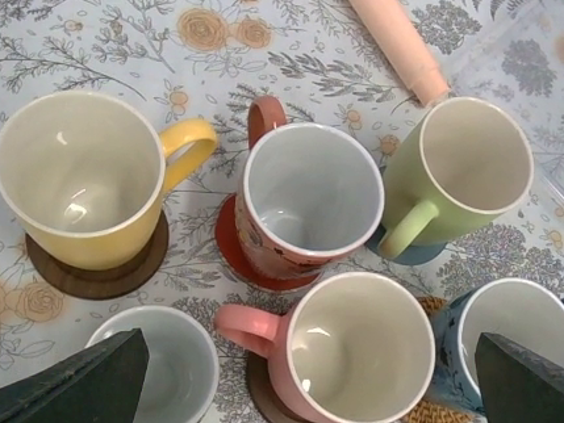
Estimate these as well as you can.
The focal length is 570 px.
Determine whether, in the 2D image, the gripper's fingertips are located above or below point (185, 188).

Below.

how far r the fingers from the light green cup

0.314m.

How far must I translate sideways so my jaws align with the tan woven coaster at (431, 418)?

Right 0.085m.

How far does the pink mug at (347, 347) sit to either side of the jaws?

Right 0.023m.

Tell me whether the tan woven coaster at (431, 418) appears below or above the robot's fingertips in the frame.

Below.

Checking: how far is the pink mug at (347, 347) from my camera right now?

0.390m.

